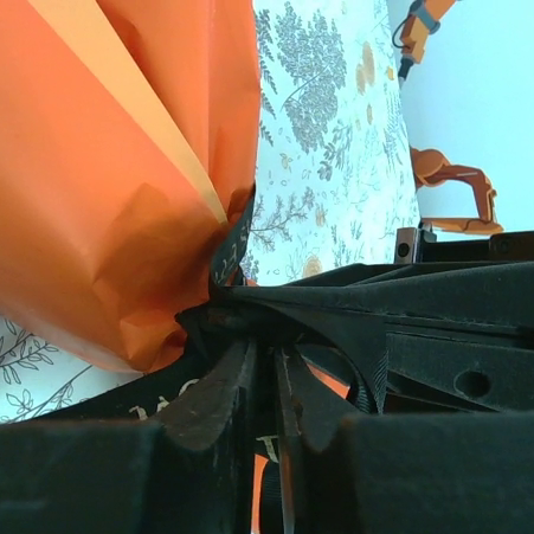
Prompt: In the picture, is moving to the pinched paper near x=65, y=178 from the centre a move away from or towards the left edge?
Response: towards

Prompt: After exchanging the two side halves of this picture, would the left half contain the part of the pinched paper near x=65, y=178?
Response: no

